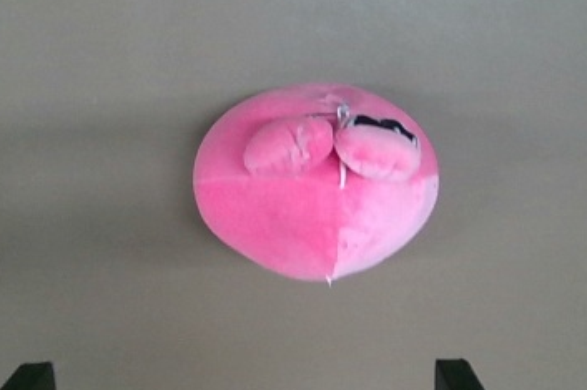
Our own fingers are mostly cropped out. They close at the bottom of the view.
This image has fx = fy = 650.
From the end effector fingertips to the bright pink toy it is 26.4 cm.
